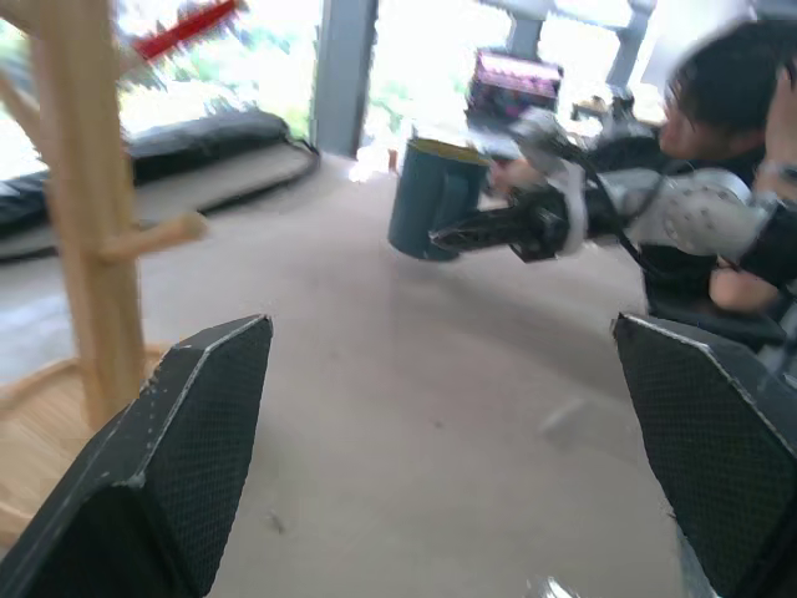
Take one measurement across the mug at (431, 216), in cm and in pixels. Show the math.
Physical size ≈ 10.6 cm
Opposite edges: (421, 258), (450, 145)
Apparent size = sqrt((450 - 421)^2 + (258 - 145)^2) = 117 px
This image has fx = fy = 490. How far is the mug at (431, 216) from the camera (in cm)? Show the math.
Depth = focal length * physical size / apparent size = 490 * 10.6 / 117 = 44.4 cm
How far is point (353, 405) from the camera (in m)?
0.285
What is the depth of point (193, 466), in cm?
6.6
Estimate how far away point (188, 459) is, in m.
0.065
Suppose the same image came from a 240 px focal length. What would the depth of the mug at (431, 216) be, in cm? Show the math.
Depth = focal length * physical size / apparent size = 240 * 10.6 / 117 = 21.7 cm
